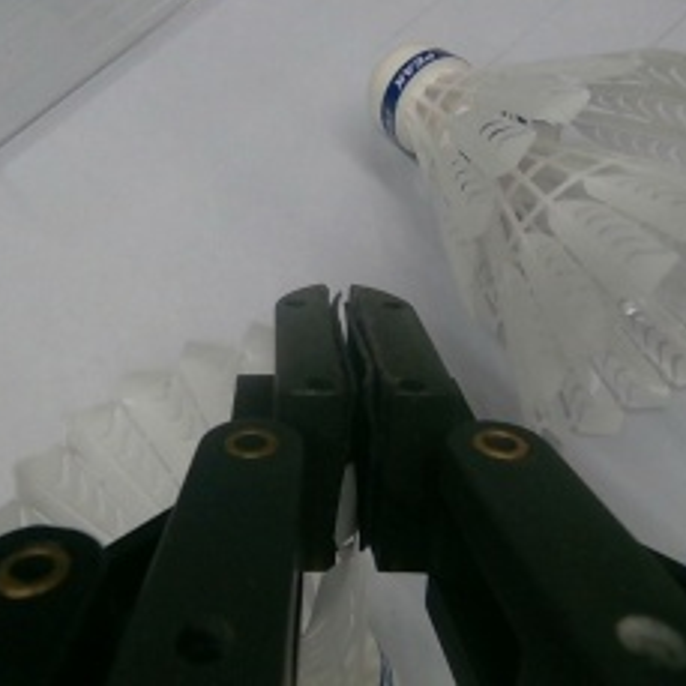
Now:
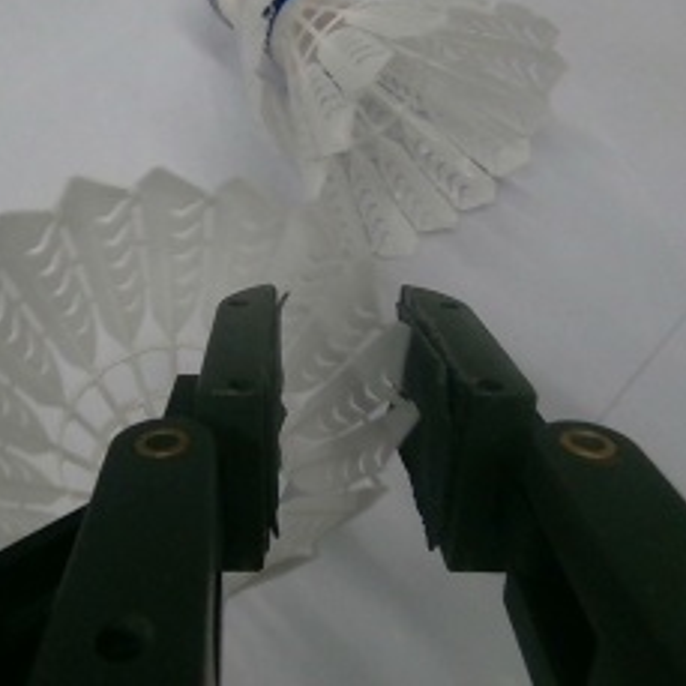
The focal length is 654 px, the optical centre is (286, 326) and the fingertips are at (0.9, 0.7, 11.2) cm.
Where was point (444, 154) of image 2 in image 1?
[655, 317]
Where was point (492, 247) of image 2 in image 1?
out of view
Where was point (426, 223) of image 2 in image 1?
[633, 396]
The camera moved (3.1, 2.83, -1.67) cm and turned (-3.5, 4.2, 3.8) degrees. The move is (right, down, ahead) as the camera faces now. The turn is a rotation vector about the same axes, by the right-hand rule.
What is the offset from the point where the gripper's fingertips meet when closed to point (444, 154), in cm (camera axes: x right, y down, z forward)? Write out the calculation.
In image 1: (655, 317)
Lens distortion: small
With the camera's turn undone = (655, 317) rotated by (3.5, -4.2, -3.8) degrees = (593, 256)
Shift in x = 593 − 444 = 149 px
Pixels from centre = 593 − 286 = 307 px
Depth = (focal length × move right − pixels from centre × move ahead) / shift = (654 × 3.1 − 307 × (-1.67)) / 149 = (2027.4 − (-512.69)) / 149 = 2540.09 / 149 = 17.0 cm
Right of the camera = (x − centre x) × depth / focal length = (444 − 286) × 17.0 / 654 = 4.1 cm
Down from the camera = (y − centre y) × depth / focal length = (154 − 326) × 17.0 / 654 = -4.5 cm
From the fingertips = (right, down, depth) − fingertips = (4.1, -4.5, 17.0) − (0.9, 0.7, 11.2) = (3.2, -5.2, 5.8) cm
Between the fingers? no
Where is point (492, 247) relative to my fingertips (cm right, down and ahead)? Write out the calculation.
In image 1: out of view, so can't triangulate
Estimated depth ≈ 16.2 cm
Right of the camera = (x − centre x) × depth / focal length = (492 − 286) × 16.2 / 654 = 5.1 cm
Down from the camera = (y − centre y) × depth / focal length = (247 − 326) × 16.2 / 654 = -2.0 cm
From the fingertips = (right, down, depth) − fingertips = (5.1, -2.0, 16.2) − (0.9, 0.7, 11.2) = (4.2, -2.7, 5.0) cm
Between the fingers? no
